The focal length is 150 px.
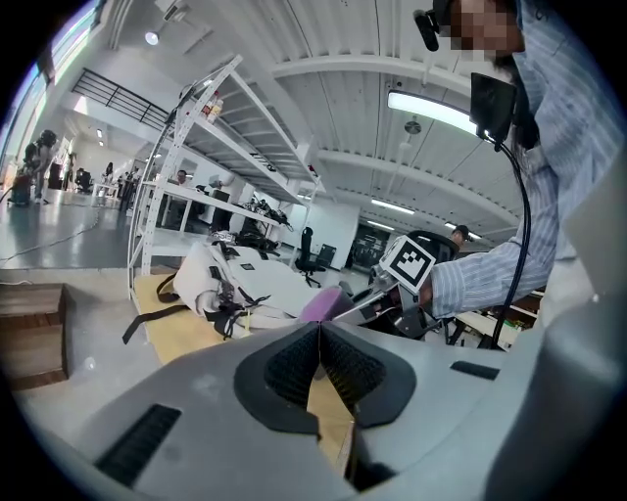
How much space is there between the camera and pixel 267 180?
151.0cm

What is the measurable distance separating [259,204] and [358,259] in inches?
158.68

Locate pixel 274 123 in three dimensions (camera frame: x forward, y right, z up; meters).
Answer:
(1.072, -0.374, 1.143)

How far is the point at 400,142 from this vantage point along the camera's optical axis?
6.282ft

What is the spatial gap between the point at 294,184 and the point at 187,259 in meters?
2.49

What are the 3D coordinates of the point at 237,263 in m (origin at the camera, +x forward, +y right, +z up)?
(0.410, -0.234, -0.040)

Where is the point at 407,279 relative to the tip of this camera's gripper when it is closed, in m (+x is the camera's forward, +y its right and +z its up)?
(0.086, 0.124, 0.011)

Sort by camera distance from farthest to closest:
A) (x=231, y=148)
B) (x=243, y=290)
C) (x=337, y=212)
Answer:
(x=337, y=212), (x=231, y=148), (x=243, y=290)

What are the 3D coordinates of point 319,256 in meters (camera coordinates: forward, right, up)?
(5.333, 0.126, -0.239)

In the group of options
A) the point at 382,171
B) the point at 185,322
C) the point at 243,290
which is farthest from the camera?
the point at 382,171

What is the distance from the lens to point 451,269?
0.20 meters

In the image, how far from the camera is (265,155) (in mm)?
1764

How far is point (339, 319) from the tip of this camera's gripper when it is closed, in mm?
137

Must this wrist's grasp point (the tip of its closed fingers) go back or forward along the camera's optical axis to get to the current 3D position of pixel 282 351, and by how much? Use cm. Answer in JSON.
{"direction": "back", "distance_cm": 4.3}

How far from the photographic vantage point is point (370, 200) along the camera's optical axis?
4.25 metres

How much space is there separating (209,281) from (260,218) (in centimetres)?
125.6

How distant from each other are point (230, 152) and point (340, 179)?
3604 millimetres

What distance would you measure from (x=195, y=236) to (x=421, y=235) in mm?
1743

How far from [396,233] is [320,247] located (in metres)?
2.71

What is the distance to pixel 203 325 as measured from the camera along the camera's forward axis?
0.25 m

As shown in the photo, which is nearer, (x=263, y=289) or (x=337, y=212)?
(x=263, y=289)

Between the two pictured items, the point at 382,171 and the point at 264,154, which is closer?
the point at 264,154

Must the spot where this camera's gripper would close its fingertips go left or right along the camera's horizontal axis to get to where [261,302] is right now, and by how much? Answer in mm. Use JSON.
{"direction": "left", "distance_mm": 138}

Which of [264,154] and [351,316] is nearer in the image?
[351,316]

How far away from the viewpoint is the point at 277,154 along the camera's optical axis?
1.66 m

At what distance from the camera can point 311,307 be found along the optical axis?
26.7 centimetres

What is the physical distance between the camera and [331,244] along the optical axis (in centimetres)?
521.7
